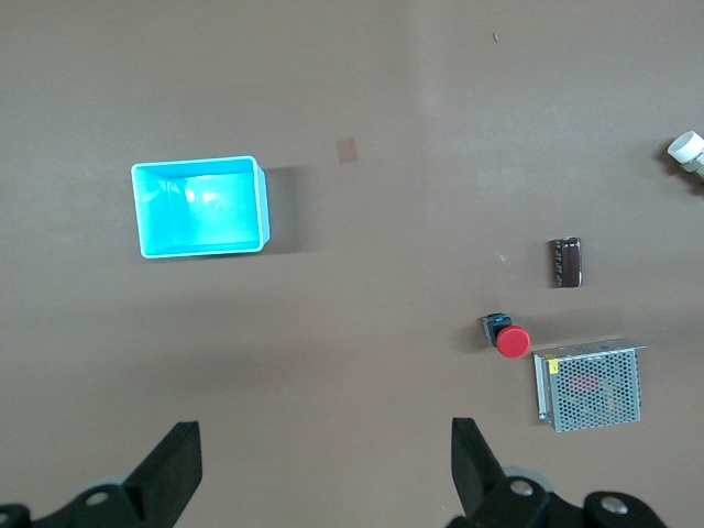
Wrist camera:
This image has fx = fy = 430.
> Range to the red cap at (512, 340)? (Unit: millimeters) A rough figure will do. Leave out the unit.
491
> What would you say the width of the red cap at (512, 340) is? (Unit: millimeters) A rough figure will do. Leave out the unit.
38
